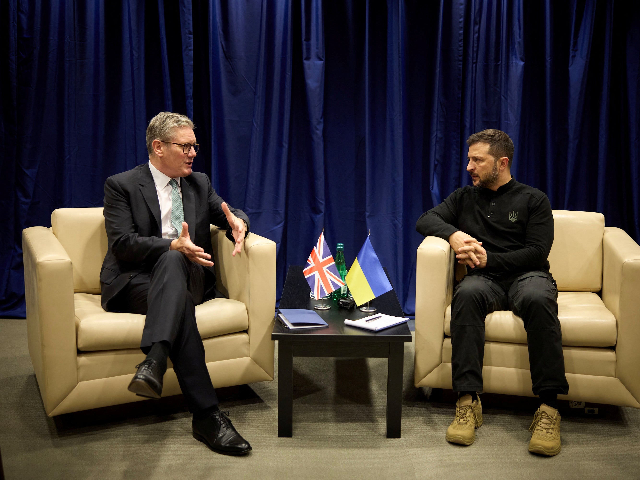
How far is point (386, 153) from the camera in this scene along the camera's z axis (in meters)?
3.64

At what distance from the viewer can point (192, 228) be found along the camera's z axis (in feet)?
8.50

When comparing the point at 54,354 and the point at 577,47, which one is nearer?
the point at 54,354

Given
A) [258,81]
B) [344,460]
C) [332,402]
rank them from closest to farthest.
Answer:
[344,460]
[332,402]
[258,81]

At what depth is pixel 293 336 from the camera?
6.89 ft

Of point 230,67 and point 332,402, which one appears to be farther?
point 230,67

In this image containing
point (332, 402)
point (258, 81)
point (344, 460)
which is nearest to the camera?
point (344, 460)

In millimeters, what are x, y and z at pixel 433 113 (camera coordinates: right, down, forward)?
(714, -794, 3609)

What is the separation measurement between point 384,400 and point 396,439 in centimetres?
33

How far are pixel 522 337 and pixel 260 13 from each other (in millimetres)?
2482

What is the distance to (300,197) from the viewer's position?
378cm

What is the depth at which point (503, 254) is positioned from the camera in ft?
8.21

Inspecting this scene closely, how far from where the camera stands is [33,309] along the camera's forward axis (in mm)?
2339

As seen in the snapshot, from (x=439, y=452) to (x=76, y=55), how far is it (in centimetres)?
306

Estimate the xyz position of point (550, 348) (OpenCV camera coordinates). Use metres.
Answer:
(0.88, 0.41, 2.18)

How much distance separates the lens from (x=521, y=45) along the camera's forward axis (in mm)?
3477

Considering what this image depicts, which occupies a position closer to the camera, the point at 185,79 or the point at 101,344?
the point at 101,344

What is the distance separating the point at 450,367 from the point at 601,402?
0.60 meters

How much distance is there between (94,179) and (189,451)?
7.14 ft

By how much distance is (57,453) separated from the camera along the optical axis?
2.06 meters

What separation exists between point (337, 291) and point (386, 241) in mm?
1169

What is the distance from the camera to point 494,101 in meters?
3.56

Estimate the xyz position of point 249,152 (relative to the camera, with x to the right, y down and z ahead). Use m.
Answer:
(-0.44, -0.55, 3.61)
